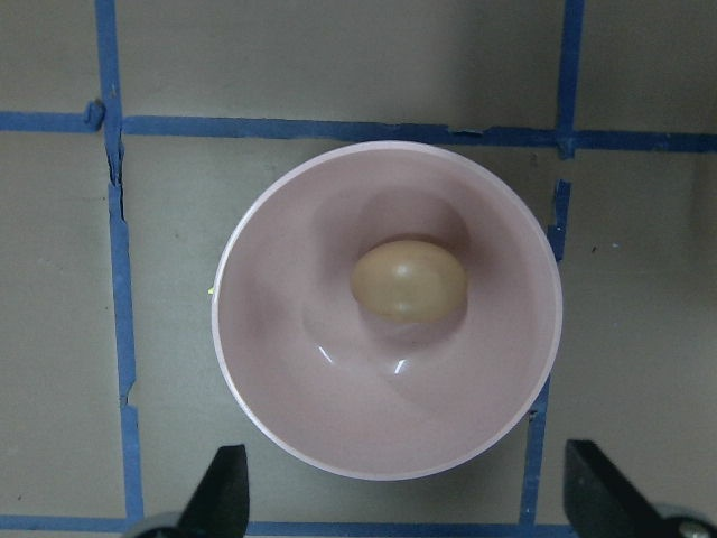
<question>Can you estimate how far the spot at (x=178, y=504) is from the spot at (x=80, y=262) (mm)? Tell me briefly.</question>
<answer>Straight line: 155 mm.</answer>
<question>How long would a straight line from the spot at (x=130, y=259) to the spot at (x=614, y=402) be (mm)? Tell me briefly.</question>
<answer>roughly 287 mm</answer>
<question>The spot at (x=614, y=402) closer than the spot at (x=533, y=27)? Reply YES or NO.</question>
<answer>NO</answer>
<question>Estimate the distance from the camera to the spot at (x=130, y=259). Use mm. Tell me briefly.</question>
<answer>The spot at (x=130, y=259) sits about 281 mm away.</answer>
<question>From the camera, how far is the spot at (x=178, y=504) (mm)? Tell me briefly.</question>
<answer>Looks like 311 mm.</answer>
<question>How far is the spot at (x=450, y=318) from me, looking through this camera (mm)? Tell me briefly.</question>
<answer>Roughly 276 mm from the viewpoint.</answer>
